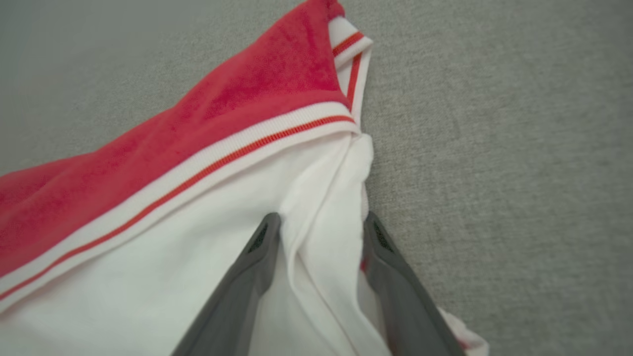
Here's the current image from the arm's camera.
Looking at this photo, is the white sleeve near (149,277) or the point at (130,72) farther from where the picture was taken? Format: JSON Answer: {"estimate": "point at (130,72)"}
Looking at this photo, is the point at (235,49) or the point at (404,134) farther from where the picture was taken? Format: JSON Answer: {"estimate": "point at (235,49)"}
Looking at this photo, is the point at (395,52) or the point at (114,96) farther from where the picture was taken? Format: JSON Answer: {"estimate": "point at (114,96)"}
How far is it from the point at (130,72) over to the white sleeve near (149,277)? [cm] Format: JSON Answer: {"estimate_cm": 16.1}
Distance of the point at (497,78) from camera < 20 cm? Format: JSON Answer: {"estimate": true}
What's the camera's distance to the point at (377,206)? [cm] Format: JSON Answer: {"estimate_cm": 9.0}
